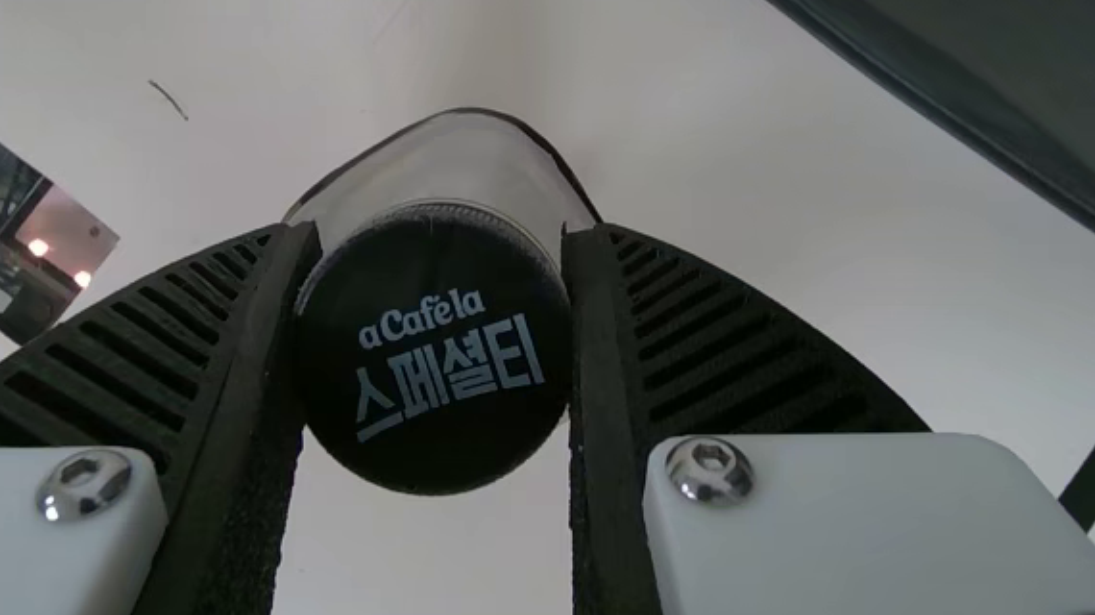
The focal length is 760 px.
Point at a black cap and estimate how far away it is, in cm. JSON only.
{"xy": [433, 369], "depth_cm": 9.9}
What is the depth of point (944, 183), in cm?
31.8
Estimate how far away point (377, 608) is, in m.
0.303
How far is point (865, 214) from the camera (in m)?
0.316
